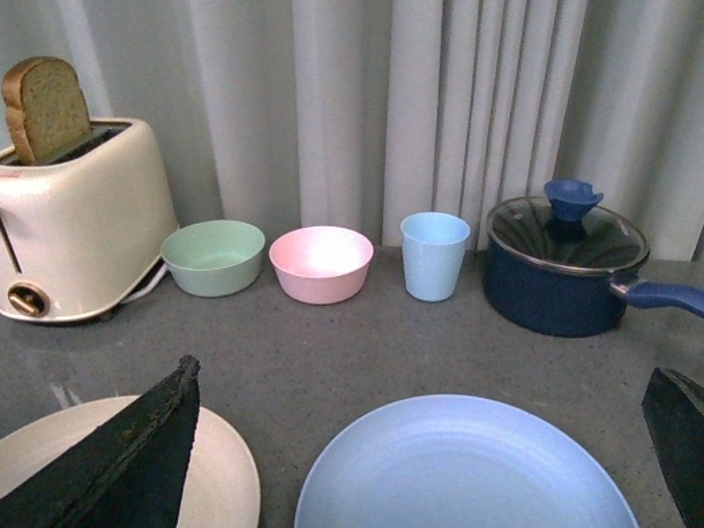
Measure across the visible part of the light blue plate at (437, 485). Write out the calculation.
Real span ≈ 21.5 cm
Edges: (304, 486), (615, 486)
Span in the image = 615 - 304 = 311 px
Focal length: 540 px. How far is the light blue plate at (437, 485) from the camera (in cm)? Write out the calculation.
Depth = focal length · real span / span in the image = 540 · 21.5 / 311 = 37.3 cm
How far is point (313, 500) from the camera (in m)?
0.360
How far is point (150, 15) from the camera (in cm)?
60.8
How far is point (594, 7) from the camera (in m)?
0.570
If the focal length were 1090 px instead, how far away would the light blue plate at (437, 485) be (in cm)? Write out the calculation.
Depth = focal length · real span / span in the image = 1090 · 21.5 / 311 = 75.4 cm
